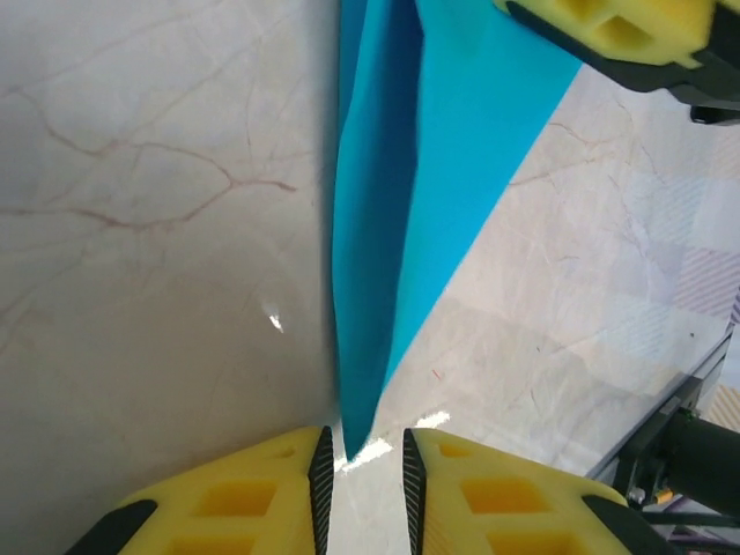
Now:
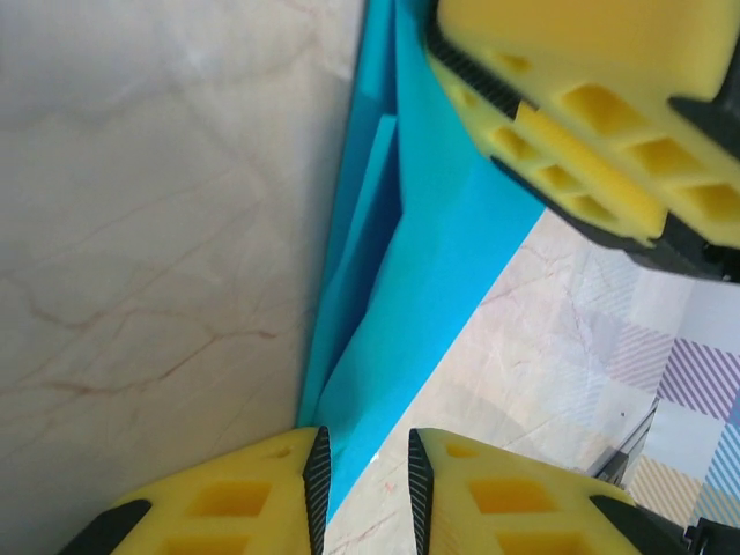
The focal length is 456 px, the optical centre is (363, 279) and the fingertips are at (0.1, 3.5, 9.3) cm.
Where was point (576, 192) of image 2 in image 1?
[602, 16]
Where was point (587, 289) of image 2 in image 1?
[638, 183]
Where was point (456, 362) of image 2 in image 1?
[493, 245]
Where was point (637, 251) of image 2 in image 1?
[680, 82]
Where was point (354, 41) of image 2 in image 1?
out of view
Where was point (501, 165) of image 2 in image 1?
[519, 12]
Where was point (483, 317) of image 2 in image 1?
[519, 199]
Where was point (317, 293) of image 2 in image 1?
[334, 146]
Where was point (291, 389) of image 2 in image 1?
[317, 253]
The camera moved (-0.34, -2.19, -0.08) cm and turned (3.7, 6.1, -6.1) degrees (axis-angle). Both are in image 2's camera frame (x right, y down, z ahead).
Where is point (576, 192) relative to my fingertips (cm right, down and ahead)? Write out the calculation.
Match in image 1: (602, 16)
Lens distortion: small
With the camera's turn undone = (602, 16) rotated by (-3.7, -6.1, 6.1) degrees = (559, 87)
Parallax in y = 87 - 192 = -105 px
Pixels from centre = 87 - 279 = -192 px
Depth = (focal length * move down - pixels from centre * move ahead) / parallax = (456 * (-2.19) - (-192) * (-0.08)) / (-105) = (-998.64 - 15.36) / (-105) = -1014 / (-105) = 9.7 cm
Right of the camera = (x - centre x) * depth / focal length = (576 - 363) * 9.7 / 456 = 4.5 cm
Down from the camera = (y - centre y) * depth / focal length = (192 - 279) * 9.7 / 456 = -1.9 cm
From the fingertips = (right, down, depth) - fingertips = (4.5, -1.9, 9.7) - (0.1, 3.5, 9.3) = (4.4, -5.4, 0.4) cm
Between the fingers? no
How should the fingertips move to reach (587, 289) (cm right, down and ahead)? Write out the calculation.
Match in image 1: (638, 183)
Lens distortion: small
With the camera's turn undone = (638, 183) rotated by (-3.7, -6.1, 6.1) degrees = (580, 243)
Parallax in y = 243 - 289 = -46 px
Pixels from centre = 243 - 279 = -36 px
Depth = (focal length * move down - pixels from centre * move ahead) / parallax = (456 * (-2.19) - (-36) * (-0.08)) / (-46) = (-998.64 - 2.88) / (-46) = -1001.52 / (-46) = 21.8 cm
Right of the camera = (x - centre x) * depth / focal length = (587 - 363) * 21.8 / 456 = 10.7 cm
Down from the camera = (y - centre y) * depth / focal length = (289 - 279) * 21.8 / 456 = 0.5 cm
From the fingertips = (right, down, depth) - fingertips = (10.7, 0.5, 21.8) - (0.1, 3.5, 9.3) = (10.6, -3.0, 12.5) cm
Between the fingers? no
